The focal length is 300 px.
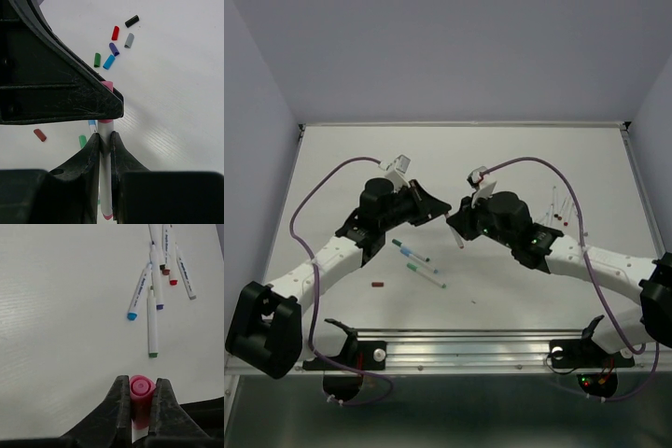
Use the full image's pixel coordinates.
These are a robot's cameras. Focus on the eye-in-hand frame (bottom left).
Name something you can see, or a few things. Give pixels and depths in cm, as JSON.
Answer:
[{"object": "pink cap", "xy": [141, 389], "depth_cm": 12.2}]

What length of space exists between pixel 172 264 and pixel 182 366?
17.8 cm

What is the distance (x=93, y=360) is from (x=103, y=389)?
3.7 centimetres

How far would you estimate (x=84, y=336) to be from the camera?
0.36m

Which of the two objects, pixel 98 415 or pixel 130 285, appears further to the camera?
pixel 130 285

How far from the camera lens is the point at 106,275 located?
402mm

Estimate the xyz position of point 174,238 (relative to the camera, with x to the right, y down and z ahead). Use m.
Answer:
(0.112, -0.175, 0.528)

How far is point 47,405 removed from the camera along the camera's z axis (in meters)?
0.32

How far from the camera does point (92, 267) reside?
0.39 metres

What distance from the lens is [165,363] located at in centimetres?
46.6

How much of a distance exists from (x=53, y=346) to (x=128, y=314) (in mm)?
130

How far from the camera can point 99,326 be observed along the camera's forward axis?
0.38 meters

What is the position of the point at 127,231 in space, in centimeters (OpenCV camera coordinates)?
(2.4, -15.4, 44.4)

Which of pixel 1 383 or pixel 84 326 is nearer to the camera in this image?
pixel 1 383

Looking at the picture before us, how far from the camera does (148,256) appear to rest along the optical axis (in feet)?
1.55

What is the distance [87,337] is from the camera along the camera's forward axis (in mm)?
365

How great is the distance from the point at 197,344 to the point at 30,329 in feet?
1.08

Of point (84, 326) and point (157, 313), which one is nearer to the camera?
point (84, 326)
